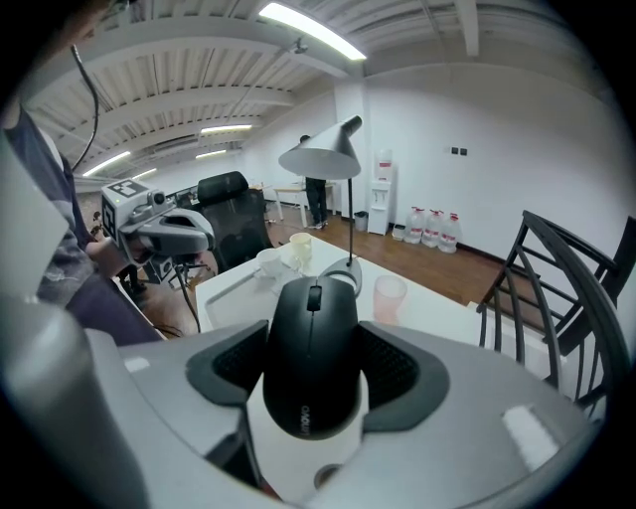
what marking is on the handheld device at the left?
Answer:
It has a black and white square fiducial-style tag on it.
Point (x=320, y=268) from point (x=328, y=115), distance in cm?
Answer:
302 cm
Estimate depth: point (x=320, y=268). In cm, please.
Answer:
56 cm
Estimate the true distance between point (x=454, y=241) and the black mouse at (x=309, y=357). In cm, please.
Answer:
231 cm
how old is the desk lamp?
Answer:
Can't tell the lamp's age from a photo.
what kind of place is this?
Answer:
an indoor office or lab space
